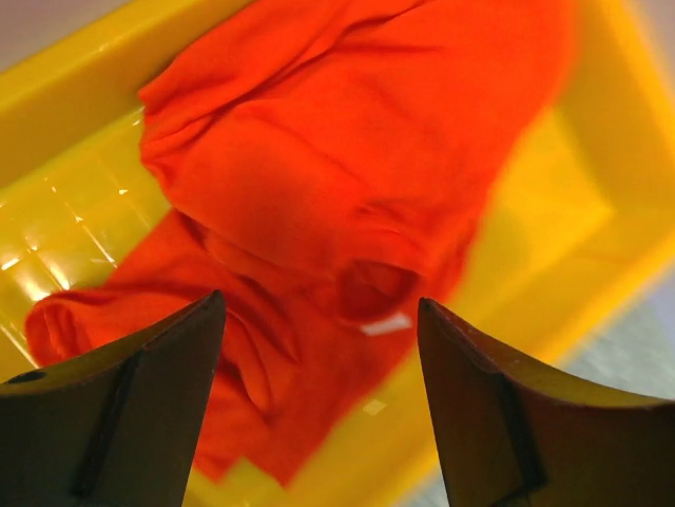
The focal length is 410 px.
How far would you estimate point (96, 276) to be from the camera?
8.67 inches

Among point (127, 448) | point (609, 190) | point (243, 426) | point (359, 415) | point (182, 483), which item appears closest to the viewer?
point (127, 448)

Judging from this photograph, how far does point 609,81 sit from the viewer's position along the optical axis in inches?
9.14

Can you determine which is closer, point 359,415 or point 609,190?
point 359,415

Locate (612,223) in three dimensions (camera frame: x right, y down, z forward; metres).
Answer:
(0.183, -0.022, 0.270)

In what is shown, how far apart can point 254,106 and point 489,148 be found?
135mm

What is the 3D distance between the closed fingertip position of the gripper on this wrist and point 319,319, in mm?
91

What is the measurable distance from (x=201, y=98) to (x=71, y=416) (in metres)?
0.177

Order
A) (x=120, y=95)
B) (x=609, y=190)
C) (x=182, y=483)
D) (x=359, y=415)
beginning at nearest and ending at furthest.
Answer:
(x=182, y=483) → (x=120, y=95) → (x=359, y=415) → (x=609, y=190)

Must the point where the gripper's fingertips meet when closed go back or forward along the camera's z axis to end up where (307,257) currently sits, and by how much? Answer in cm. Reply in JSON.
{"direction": "forward", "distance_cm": 6.7}

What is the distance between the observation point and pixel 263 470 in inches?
9.08

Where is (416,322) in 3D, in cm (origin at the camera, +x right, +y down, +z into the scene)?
(4.8, 4.0, 24.7)

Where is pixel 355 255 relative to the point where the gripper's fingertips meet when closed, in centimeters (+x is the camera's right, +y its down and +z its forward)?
(1.6, -1.8, 6.6)

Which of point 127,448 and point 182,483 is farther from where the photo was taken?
point 182,483

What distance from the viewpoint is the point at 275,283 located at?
22.4cm

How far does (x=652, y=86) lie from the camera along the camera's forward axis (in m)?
0.220

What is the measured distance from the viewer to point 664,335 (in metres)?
0.318

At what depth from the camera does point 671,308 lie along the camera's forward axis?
0.303m

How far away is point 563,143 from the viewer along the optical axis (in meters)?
0.275

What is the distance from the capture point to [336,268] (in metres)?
0.219

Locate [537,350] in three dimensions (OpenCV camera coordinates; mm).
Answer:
(109, 51, 221)

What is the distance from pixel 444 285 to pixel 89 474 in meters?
0.217

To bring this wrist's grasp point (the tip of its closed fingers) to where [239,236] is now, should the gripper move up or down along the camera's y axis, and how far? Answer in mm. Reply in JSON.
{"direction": "up", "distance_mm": 28}

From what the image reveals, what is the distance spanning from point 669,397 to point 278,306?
0.330m

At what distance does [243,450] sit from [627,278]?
0.234m

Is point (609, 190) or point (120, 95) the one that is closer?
point (120, 95)

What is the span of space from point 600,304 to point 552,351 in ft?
0.129
